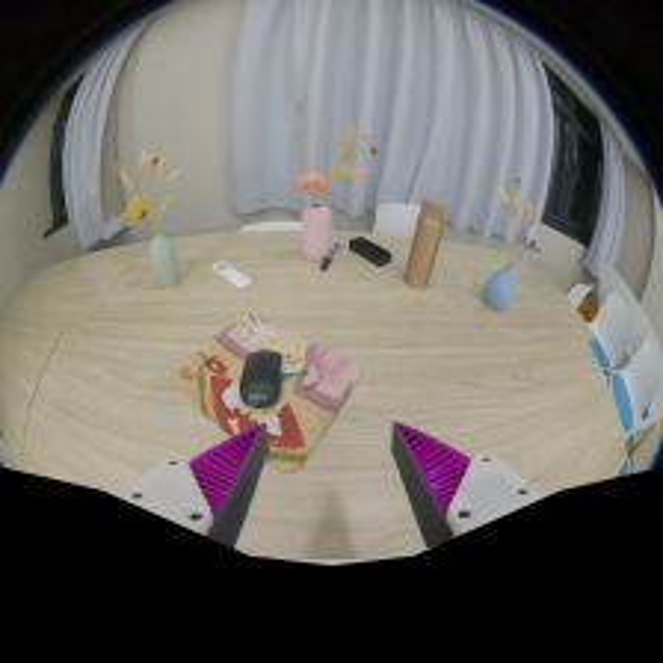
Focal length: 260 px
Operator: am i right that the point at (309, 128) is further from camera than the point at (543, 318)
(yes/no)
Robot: Yes
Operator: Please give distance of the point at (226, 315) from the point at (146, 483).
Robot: 0.45 m
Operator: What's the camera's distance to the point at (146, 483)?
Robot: 0.07 m
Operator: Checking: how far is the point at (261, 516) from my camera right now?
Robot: 0.24 m
